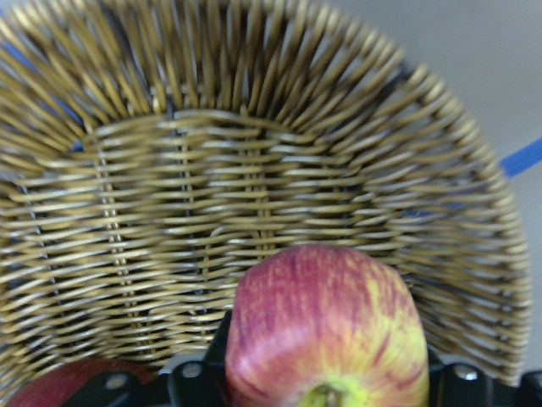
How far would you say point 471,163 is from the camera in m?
0.142

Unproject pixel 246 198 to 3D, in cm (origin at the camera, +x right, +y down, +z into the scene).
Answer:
(-1.4, -0.2, 17.4)

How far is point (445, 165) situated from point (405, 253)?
0.162 ft

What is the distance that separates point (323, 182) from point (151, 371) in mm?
123

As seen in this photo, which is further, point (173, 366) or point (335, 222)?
point (335, 222)

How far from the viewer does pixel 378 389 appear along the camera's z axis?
0.350 feet

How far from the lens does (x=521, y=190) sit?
18.4cm

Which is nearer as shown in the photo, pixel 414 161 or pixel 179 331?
pixel 414 161

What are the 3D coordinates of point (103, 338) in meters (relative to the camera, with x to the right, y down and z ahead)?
(-0.084, 0.065, 0.190)

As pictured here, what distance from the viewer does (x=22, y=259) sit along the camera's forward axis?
0.171 meters

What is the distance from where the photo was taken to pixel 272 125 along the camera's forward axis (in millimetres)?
164

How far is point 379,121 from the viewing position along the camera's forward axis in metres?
0.149

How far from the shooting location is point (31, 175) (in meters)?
0.162

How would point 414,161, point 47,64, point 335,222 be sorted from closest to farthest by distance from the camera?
point 47,64 < point 414,161 < point 335,222

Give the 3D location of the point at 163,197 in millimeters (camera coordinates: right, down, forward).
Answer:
(-49, -3, 169)

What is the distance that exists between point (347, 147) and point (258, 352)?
0.304 ft

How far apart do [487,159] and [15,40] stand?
6.28 inches

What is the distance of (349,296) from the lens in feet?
0.352

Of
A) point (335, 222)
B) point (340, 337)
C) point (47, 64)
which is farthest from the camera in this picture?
point (335, 222)

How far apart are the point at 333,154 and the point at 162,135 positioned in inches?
2.81

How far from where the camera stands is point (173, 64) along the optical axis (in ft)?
0.471

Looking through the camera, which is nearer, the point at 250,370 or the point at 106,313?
the point at 250,370
